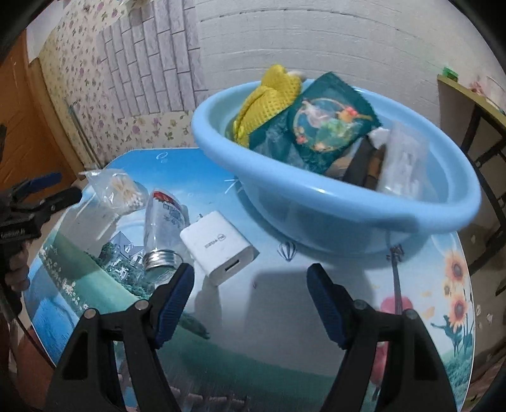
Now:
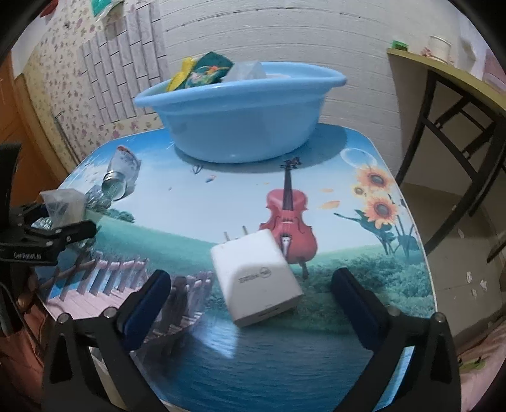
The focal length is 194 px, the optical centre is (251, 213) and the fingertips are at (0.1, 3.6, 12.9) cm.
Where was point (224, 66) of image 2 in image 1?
[365, 113]
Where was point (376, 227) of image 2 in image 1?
[453, 331]
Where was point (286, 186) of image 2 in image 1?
[396, 292]
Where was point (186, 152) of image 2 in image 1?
[271, 222]
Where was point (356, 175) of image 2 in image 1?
[444, 267]
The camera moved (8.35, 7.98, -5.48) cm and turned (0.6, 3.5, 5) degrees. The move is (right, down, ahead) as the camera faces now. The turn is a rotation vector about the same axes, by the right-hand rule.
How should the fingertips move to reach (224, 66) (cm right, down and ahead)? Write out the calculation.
Match in image 1: (365, 113)
Lens distortion: too large to triangulate
Depth ≈ 14.9 cm
Right of the camera ≈ -2.7 cm
Down from the camera ≈ -14.3 cm
From the fingertips = (right, down, depth) − fingertips = (-2.7, -14.3, 14.9) − (0.1, 3.6, 12.9) = (-2.8, -17.9, 2.0) cm
If I closed now, would that point be between the fingertips? no
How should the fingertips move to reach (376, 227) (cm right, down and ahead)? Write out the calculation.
Match in image 1: (453, 331)
Lens distortion: too large to triangulate
Depth ≈ 13.5 cm
Right of the camera ≈ 10.2 cm
Down from the camera ≈ 1.2 cm
From the fingertips = (right, down, depth) − fingertips = (10.2, 1.2, 13.5) − (0.1, 3.6, 12.9) = (10.1, -2.4, 0.6) cm
If I closed now, would that point be between the fingertips? no
